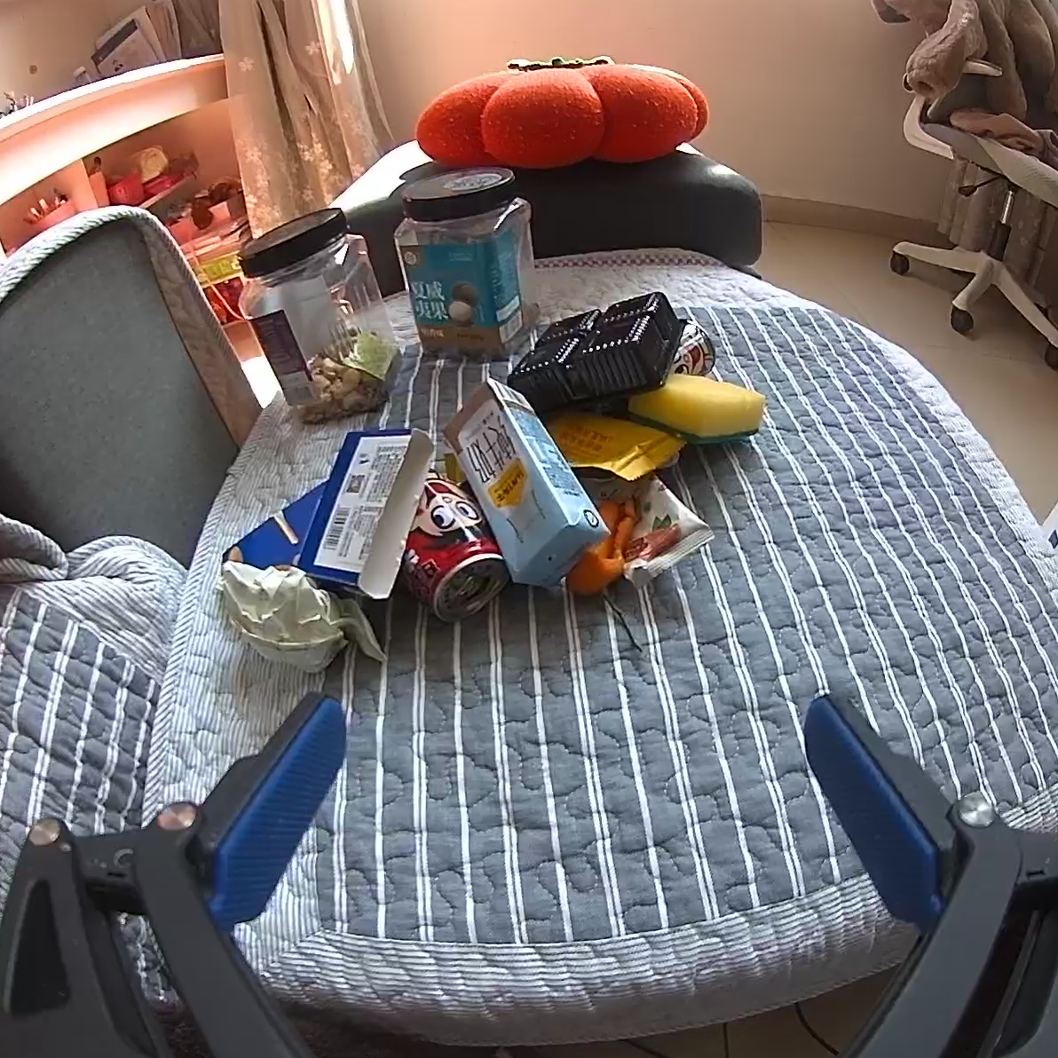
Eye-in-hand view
From the image, the width of the red can seen at (453, 556) is estimated at 5.2 centimeters.
Between the blue flattened box seen at (360, 512) and the red can seen at (453, 556), the distance is 5.8 centimeters.
A straight line from the black plastic tray seen at (597, 352) to the grey striped quilt seen at (597, 743) would be 23.3 centimeters long.
The distance between the lens and the blue flattened box seen at (360, 512) is 27.8 centimeters.
Comparing the red can seen at (453, 556) with the yellow sponge seen at (699, 410), the object at greater depth is the yellow sponge.
Of the black plastic tray seen at (597, 352) and the light blue carton seen at (529, 485), the one in front from the camera's view is the light blue carton.
